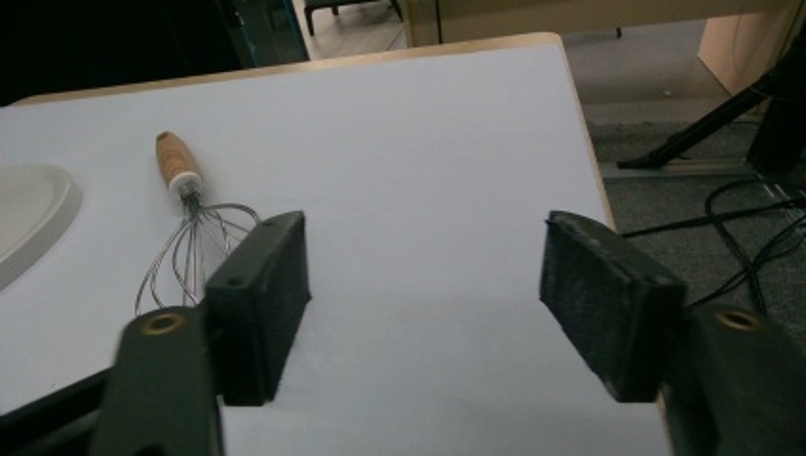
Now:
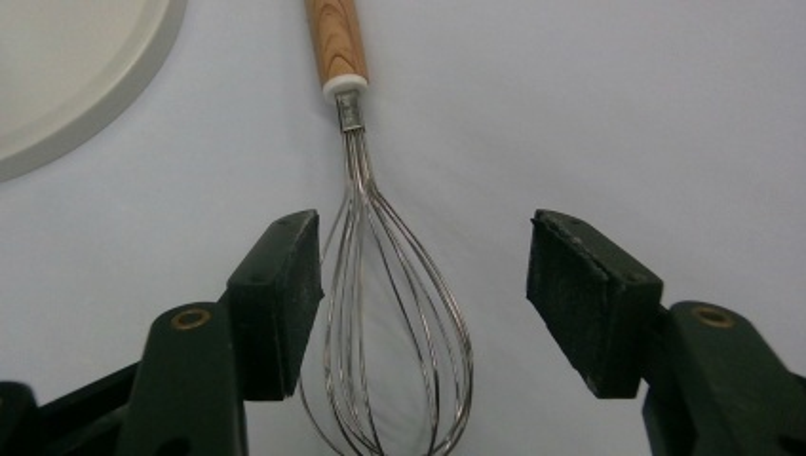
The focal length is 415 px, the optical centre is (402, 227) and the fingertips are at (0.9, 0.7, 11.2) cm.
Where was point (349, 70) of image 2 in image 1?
[184, 171]
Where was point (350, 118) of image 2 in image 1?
[188, 192]
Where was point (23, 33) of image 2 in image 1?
out of view
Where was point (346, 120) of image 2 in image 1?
[185, 194]
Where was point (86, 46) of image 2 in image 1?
out of view
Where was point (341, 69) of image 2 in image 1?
[178, 172]
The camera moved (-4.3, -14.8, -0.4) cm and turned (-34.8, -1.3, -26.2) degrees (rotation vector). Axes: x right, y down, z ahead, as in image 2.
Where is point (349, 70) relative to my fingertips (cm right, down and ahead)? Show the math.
Same point in image 1: (184, 171)
Lens distortion: small
With the camera's turn undone = (184, 171) rotated by (34.8, 1.3, 26.2) degrees = (243, -293)
Shift in y = -293 - 70 = -363 px
Pixels from centre = -293 - 227 = -520 px
Depth = (focal length × move down - pixels from centre × move ahead) / shift = (415 × (-14.8) - (-520) × (-0.4)) / (-363) = (-6142 - 208) / (-363) = -6350 / (-363) = 17.5 cm
Right of the camera = (x - centre x) × depth / focal length = (349 - 402) × 17.5 / 415 = -2.2 cm
Down from the camera = (y - centre y) × depth / focal length = (70 - 227) × 17.5 / 415 = -6.6 cm
Offset = (right, down, depth) - fingertips = (-2.2, -6.6, 17.5) - (0.9, 0.7, 11.2) = (-3.1, -7.3, 6.3) cm
Between the fingers? no
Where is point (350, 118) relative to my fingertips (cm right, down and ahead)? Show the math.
Same point in image 1: (188, 192)
Lens distortion: small
With the camera's turn undone = (188, 192) rotated by (34.8, 1.3, 26.2) degrees = (242, -248)
Shift in y = -248 - 118 = -366 px
Pixels from centre = -248 - 227 = -475 px
Depth = (focal length × move down - pixels from centre × move ahead) / shift = (415 × (-14.8) - (-475) × (-0.4)) / (-366) = (-6142 - 190) / (-366) = -6332 / (-366) = 17.3 cm
Right of the camera = (x - centre x) × depth / focal length = (350 - 402) × 17.3 / 415 = -2.2 cm
Down from the camera = (y - centre y) × depth / focal length = (118 - 227) × 17.3 / 415 = -4.5 cm
Offset = (right, down, depth) - fingertips = (-2.2, -4.5, 17.3) - (0.9, 0.7, 11.2) = (-3.1, -5.2, 6.1) cm
Between the fingers? no
